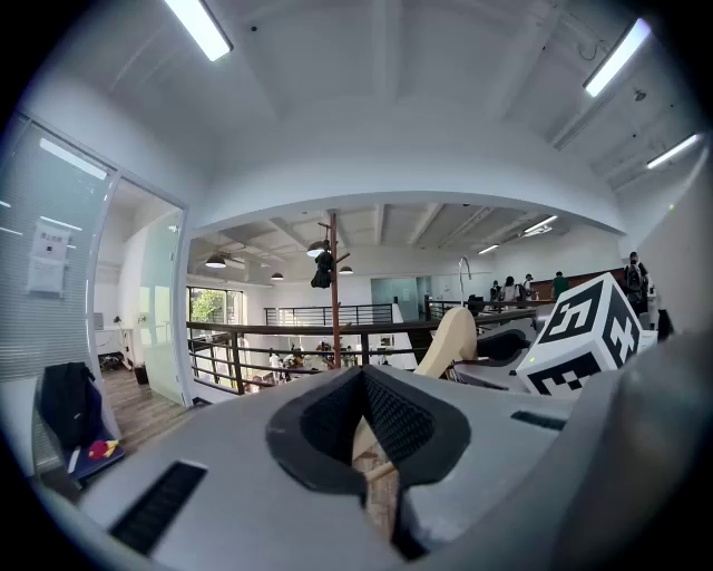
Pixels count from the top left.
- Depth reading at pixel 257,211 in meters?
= 1.58
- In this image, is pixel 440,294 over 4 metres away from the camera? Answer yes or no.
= Yes.
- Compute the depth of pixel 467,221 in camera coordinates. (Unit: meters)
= 4.41
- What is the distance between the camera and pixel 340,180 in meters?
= 1.50
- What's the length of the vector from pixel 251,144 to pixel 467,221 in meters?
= 5.50
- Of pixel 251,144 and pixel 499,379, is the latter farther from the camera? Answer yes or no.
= No.
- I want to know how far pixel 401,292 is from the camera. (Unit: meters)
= 7.07
